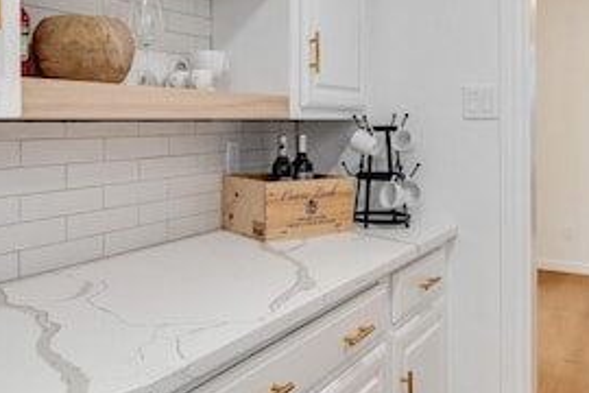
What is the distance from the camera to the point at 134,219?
5.81 ft

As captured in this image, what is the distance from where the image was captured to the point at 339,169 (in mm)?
2382

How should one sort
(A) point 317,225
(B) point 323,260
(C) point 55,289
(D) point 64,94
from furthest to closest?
(A) point 317,225 > (B) point 323,260 > (C) point 55,289 > (D) point 64,94

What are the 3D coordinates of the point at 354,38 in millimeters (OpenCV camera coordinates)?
(208, -558, 2199)

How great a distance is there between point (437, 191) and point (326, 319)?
3.16 feet

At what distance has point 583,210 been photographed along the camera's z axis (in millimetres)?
5533

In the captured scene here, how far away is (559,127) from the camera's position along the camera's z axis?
18.1 ft

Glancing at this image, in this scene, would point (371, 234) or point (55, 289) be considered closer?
point (55, 289)

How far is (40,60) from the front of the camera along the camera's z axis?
1.31m

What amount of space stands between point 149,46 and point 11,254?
65 cm

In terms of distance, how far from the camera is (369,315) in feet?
5.40

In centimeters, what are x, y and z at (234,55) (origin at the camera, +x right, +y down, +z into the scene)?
(-19, -45, 197)

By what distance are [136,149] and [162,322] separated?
28.6 inches

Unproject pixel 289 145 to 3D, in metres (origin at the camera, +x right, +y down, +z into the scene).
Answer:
(-0.02, -0.20, 2.37)

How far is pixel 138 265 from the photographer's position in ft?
5.27

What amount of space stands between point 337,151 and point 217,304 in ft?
3.96

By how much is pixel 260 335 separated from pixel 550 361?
113 inches

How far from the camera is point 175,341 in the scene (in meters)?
1.08

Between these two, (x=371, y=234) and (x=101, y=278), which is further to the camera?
(x=371, y=234)

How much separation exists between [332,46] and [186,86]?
0.58m

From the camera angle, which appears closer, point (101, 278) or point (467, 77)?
point (101, 278)

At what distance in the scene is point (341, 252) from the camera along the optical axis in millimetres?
1774

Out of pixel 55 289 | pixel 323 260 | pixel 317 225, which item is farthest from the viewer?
pixel 317 225
